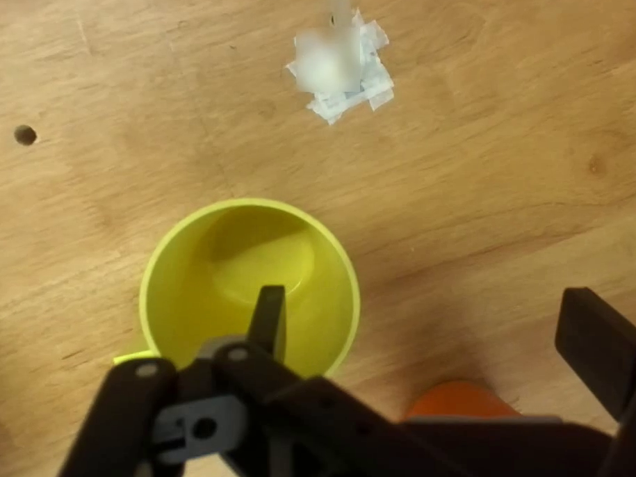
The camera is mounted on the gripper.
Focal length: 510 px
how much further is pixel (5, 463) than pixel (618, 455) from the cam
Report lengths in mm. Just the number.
199
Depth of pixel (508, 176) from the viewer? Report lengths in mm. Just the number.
264
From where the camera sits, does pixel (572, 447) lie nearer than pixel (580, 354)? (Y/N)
Y
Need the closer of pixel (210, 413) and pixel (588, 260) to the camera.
pixel (210, 413)
